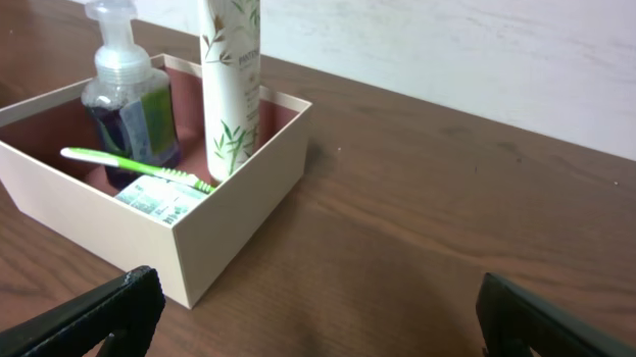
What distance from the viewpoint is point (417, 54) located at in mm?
562

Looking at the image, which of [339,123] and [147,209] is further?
[339,123]

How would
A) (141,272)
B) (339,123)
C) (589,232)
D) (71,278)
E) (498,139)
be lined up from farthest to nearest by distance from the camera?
(498,139), (339,123), (589,232), (71,278), (141,272)

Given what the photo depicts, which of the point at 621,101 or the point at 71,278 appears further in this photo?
the point at 621,101

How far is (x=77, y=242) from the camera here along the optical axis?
270mm

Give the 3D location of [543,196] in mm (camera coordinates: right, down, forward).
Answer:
(286, 23, 419)

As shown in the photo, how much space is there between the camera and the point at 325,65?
631 mm

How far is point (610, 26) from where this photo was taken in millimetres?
454

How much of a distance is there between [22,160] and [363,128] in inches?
15.23

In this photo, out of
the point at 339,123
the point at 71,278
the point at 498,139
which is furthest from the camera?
the point at 498,139

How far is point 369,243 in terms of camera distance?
0.321 metres

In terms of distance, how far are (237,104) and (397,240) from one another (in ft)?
0.650

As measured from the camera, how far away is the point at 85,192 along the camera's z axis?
206mm

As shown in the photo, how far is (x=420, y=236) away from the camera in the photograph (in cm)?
33.8

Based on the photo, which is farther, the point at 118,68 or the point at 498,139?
the point at 498,139

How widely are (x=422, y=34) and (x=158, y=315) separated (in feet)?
1.866

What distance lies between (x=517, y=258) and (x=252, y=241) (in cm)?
26.1

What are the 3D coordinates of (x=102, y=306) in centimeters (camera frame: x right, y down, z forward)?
(-4.4, 2.6, 6.7)

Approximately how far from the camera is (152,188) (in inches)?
11.72

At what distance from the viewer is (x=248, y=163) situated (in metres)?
0.246

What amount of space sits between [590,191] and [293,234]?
40.8 cm

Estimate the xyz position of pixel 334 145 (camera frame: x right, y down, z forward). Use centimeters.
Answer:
(2.2, -4.4, 44.5)

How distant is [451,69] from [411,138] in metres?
0.165
